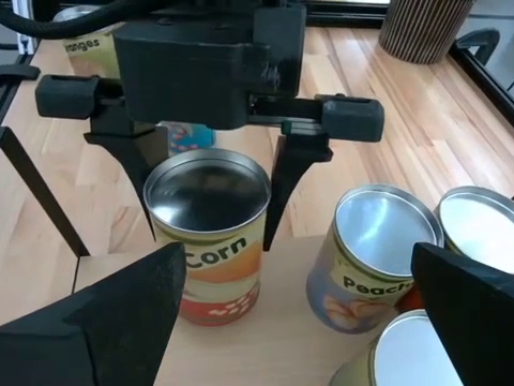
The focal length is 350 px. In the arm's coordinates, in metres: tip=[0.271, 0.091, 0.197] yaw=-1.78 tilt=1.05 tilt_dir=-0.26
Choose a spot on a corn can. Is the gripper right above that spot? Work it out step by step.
Corn can: at (208, 236)
Spot straight below the gripper: below the picture
Gap right in the picture ≈ -0.038 m
Gap up in the picture ≈ 0.038 m
Picture right, in the arm's axes = (cos(yaw), sin(yaw)) = (cos(-1.78), sin(-1.78)) = (-0.208, -0.978)
Picture up, in the arm's axes = (-sin(yaw), cos(yaw)) = (0.978, -0.208)
Move = gap right × picture right + gap up × picture up = -0.038 × (-0.208, -0.978) + 0.038 × (0.978, -0.208) = (0.045, 0.029) m
New position = tip + move = (0.271, 0.091) + (0.045, 0.029) = (0.316, 0.120) m
Length of the move = √(0.045² + 0.029²) = 0.054 m
Lined up (within 0.02 m)? 0.054 ≥ 0.02, so no
